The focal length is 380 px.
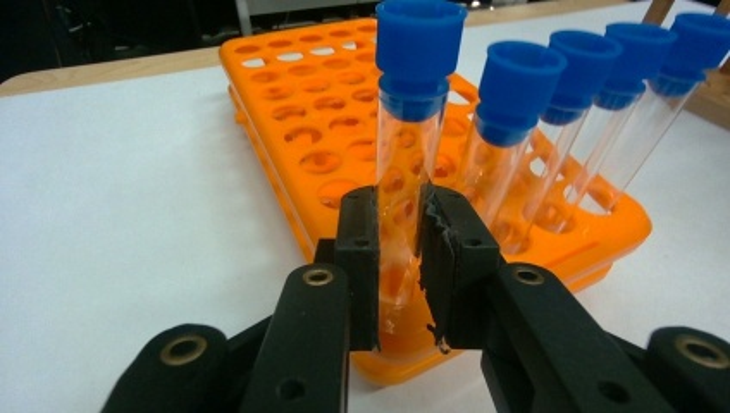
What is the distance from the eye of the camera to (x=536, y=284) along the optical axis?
70 millimetres

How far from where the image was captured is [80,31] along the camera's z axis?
1.353 m

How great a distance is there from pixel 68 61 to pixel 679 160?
59.17 inches

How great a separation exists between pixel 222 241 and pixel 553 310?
0.168 meters

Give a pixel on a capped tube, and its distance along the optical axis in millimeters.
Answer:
[405, 162], 76 millimeters

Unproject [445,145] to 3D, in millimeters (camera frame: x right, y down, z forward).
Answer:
(38, -29, 178)

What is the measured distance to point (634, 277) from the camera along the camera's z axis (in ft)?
0.596

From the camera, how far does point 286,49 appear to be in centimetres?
25.3

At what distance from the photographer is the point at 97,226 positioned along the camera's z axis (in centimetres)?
20.0

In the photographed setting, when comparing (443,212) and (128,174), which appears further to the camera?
(128,174)

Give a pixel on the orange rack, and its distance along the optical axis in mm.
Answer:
[293, 110], 199 mm

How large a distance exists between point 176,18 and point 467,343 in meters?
1.700

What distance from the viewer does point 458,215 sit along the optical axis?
84 millimetres

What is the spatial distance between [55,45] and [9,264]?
127.1 cm

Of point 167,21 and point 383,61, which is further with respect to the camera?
point 167,21

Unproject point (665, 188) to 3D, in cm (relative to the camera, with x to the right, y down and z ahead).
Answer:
(18.6, -1.2, 22.9)

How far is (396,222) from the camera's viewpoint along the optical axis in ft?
0.281

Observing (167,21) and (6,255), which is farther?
(167,21)

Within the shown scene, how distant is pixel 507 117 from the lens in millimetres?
81
